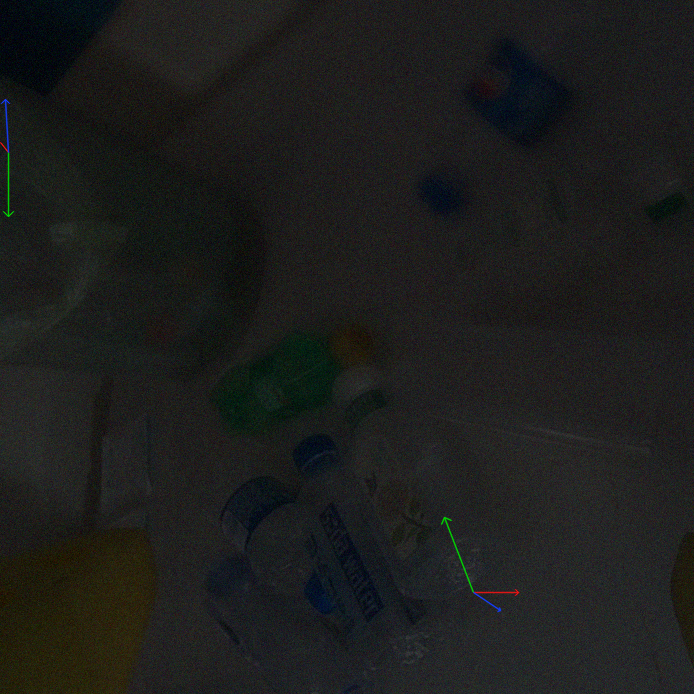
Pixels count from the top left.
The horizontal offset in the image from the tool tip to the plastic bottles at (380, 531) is 0.018 meters left.
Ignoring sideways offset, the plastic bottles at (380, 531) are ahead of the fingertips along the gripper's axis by 0.181 meters.
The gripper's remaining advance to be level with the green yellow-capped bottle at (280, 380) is 0.301 meters.
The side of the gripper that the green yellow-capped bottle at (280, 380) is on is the left.
